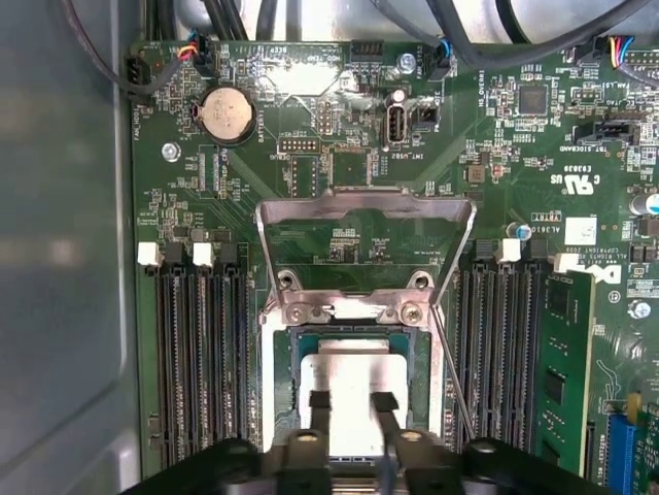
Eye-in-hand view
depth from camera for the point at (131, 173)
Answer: Estimated at 17 cm.
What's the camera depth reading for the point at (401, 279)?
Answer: Somewhere near 17 cm.
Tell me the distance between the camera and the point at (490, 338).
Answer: I'd say 17 cm.
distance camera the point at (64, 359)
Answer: Close to 13 cm.
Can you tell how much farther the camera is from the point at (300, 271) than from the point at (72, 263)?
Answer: Around 4 cm, I think.
